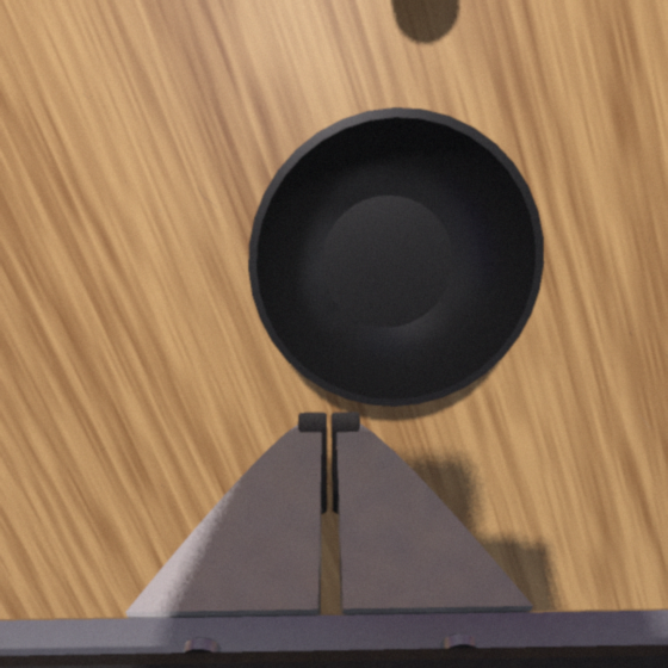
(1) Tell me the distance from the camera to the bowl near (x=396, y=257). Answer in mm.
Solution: About 184 mm.
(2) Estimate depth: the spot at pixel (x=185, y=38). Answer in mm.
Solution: That's 173 mm.
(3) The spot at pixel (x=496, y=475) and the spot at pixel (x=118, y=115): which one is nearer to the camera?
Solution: The spot at pixel (x=118, y=115) is nearer the lens.
